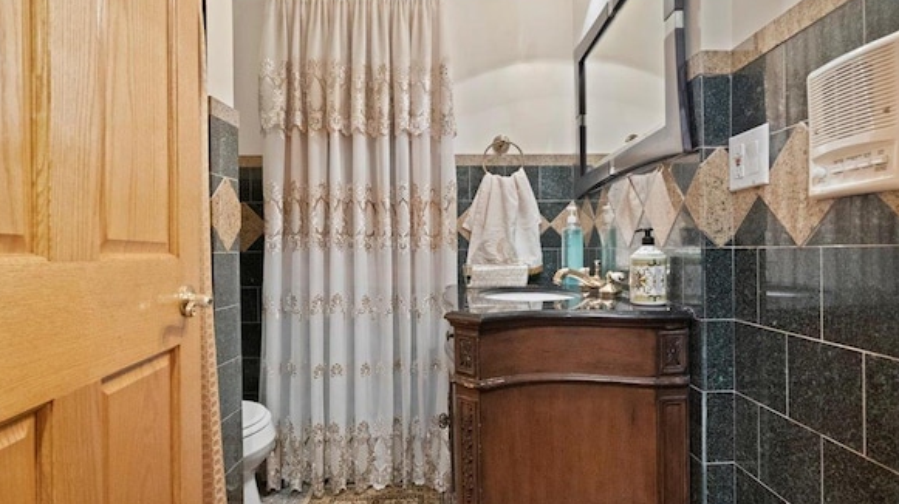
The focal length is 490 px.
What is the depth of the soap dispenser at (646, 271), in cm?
133.0
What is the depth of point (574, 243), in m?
2.137
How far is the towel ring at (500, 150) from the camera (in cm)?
229.3
